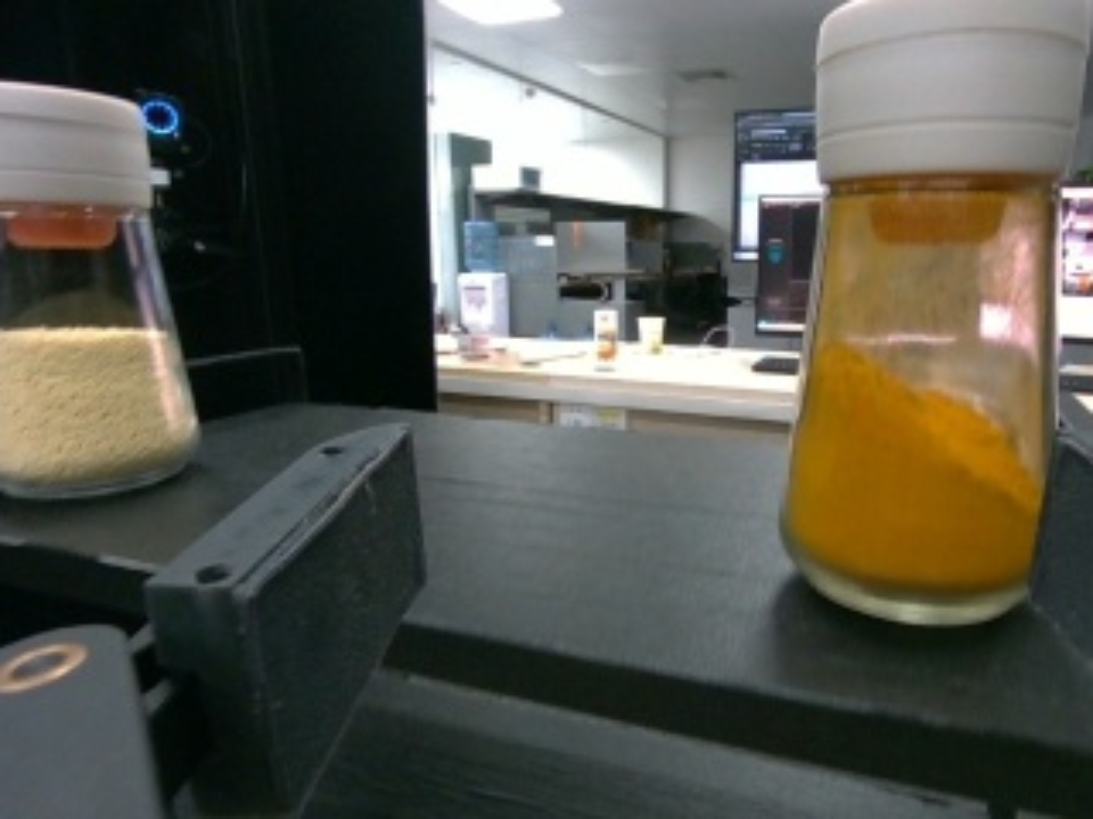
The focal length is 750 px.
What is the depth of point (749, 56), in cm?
477.6
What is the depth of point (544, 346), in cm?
214.7
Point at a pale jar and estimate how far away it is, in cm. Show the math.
Pixel: (70, 308)
Endpoints: (39, 87), (93, 497)
Size in pixels = sqrt((93 - 39)^2 + (497 - 87)^2) = 414 px
Real size ≈ 12.3 cm
Distance = focal length * real size / size in pixels = 750 * 12.3 / 414 = 22.3 cm
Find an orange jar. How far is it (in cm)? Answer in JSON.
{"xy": [930, 390], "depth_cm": 15.4}
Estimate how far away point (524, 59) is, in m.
4.936
